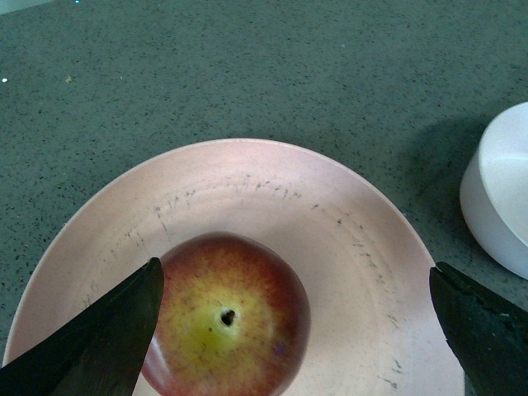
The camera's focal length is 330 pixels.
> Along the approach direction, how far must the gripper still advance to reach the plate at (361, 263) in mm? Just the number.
77
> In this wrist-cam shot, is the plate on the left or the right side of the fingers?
right
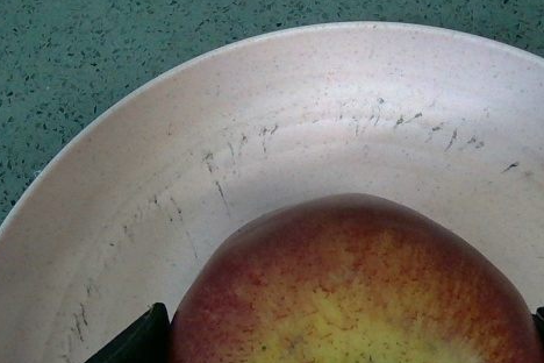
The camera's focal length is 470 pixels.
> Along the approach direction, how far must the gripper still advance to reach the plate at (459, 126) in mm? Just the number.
75
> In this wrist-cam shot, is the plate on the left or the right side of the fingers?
right
